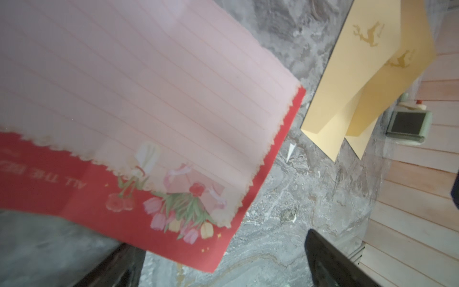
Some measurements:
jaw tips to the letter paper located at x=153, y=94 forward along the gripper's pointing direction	2 cm
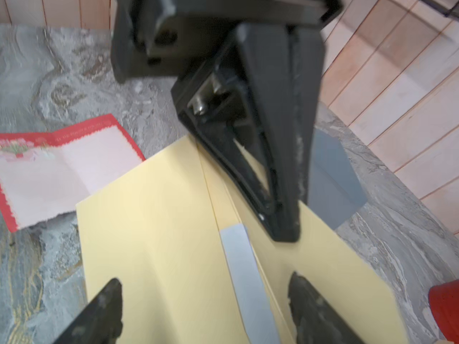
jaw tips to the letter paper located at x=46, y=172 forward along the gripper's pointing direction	18 cm
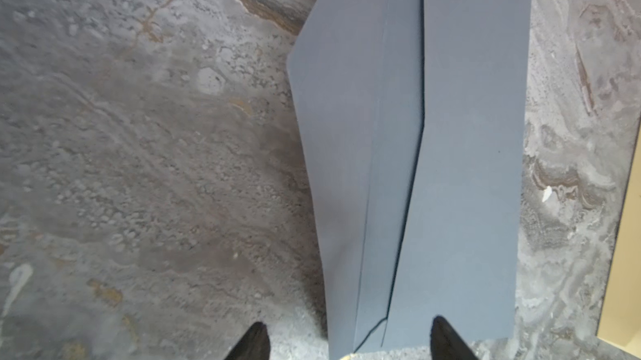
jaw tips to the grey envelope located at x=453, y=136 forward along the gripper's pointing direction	9 cm
